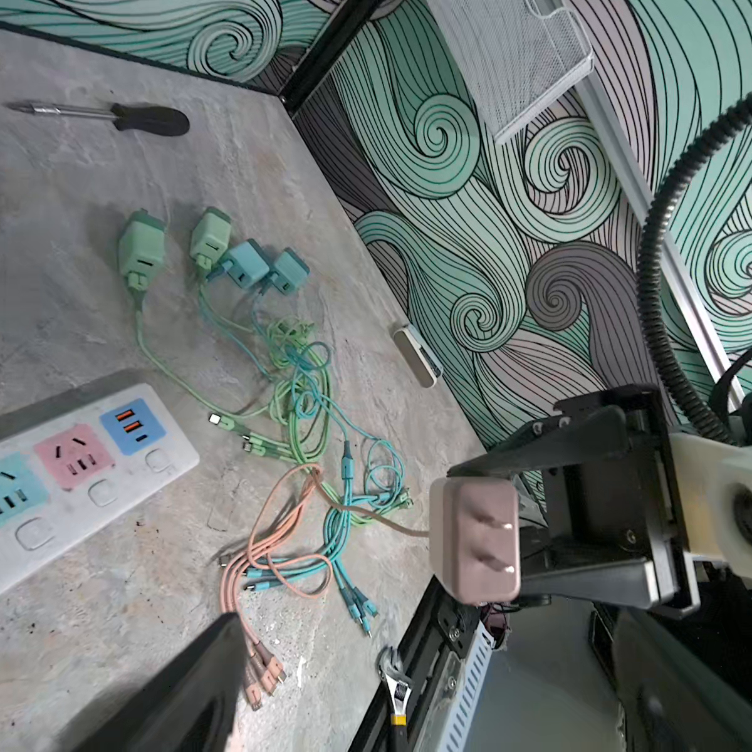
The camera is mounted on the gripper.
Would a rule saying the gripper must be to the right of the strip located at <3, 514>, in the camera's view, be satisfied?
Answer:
Yes.
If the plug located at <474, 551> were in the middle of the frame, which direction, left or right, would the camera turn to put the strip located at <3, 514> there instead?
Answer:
Left.
